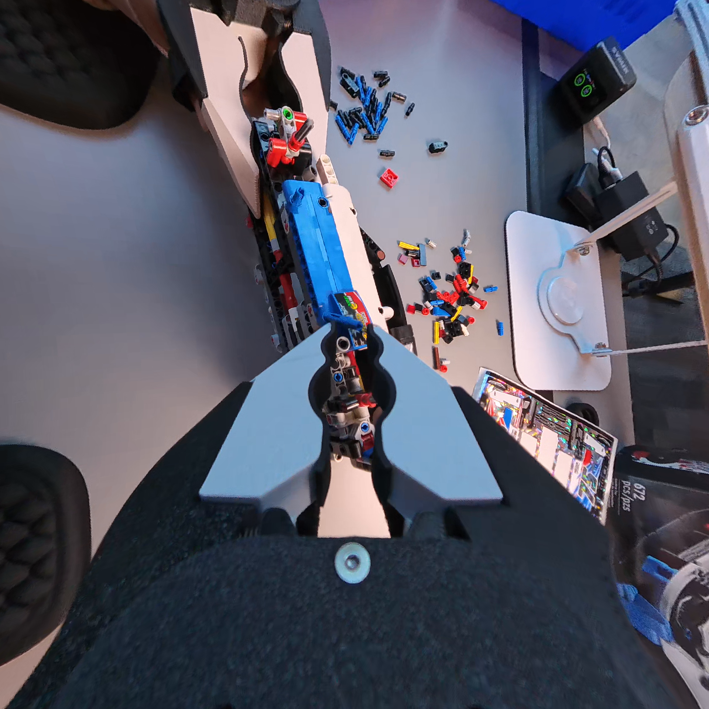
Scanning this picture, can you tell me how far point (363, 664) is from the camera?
0.040 meters

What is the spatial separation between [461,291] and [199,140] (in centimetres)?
29.1

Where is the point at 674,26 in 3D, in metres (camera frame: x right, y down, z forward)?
(2.150, -2.205, 2.001)

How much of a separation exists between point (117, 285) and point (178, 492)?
0.234m

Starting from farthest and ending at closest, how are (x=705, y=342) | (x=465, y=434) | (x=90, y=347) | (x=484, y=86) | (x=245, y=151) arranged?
(x=484, y=86) → (x=705, y=342) → (x=90, y=347) → (x=245, y=151) → (x=465, y=434)

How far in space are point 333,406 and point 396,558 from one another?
118mm

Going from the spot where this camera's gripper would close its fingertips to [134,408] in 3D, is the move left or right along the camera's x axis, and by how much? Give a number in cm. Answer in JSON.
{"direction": "left", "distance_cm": 16.4}

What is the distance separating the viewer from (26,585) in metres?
0.177

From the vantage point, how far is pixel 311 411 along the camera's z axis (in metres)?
0.084

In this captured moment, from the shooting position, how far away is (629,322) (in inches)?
61.14

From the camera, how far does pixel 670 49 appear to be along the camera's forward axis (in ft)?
6.334

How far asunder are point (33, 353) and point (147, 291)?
0.270 feet

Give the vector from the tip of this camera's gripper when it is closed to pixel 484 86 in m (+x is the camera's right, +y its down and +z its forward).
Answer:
(0.172, -0.340, 0.240)

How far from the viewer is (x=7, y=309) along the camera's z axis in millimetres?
205

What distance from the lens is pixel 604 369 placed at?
0.396m

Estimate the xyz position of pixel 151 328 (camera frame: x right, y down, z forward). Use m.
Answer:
(-0.159, -0.021, 0.232)

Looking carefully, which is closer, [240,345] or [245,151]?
[245,151]

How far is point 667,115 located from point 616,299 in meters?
0.243

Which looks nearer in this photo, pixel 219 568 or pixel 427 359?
pixel 219 568

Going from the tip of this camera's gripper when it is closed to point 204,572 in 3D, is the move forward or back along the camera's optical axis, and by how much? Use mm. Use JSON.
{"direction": "back", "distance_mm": 104}

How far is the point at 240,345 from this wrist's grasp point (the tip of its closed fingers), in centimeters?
14.0

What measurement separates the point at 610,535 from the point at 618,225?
1.165 feet

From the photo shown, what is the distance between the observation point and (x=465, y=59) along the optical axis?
1.270ft

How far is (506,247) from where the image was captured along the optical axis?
1.212 ft

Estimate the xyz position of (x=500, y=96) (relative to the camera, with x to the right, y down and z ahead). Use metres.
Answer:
(0.197, -0.347, 0.401)

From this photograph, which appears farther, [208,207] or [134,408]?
[208,207]

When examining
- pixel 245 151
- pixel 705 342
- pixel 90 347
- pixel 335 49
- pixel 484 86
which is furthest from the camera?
pixel 484 86
